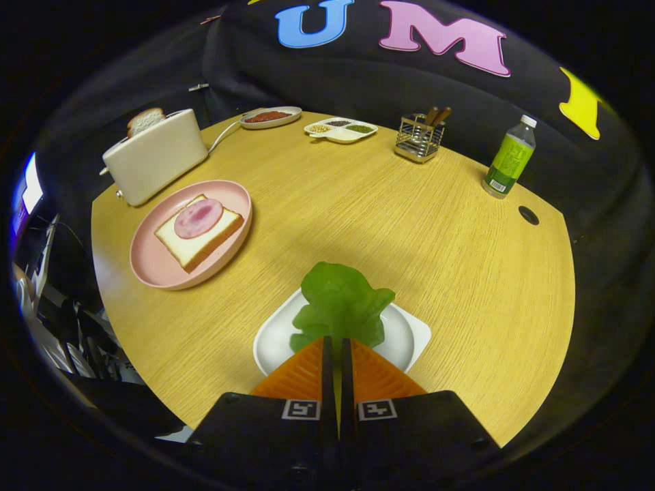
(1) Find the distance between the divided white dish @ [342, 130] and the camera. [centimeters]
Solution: 47.6
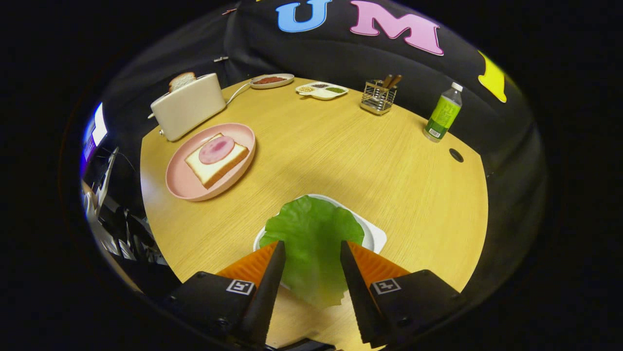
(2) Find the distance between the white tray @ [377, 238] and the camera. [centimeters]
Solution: 19.3
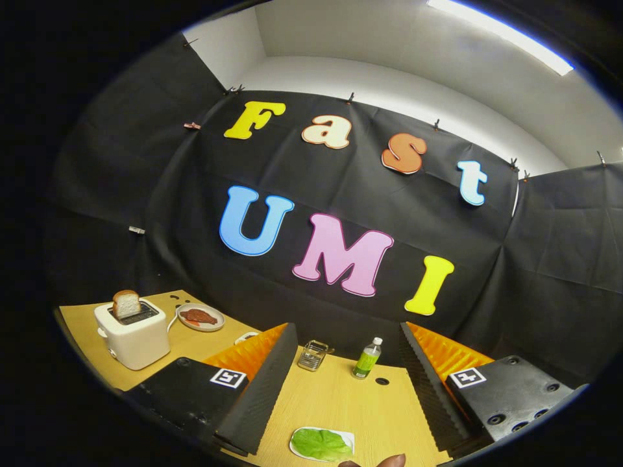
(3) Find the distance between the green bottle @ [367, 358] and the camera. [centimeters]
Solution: 56.7
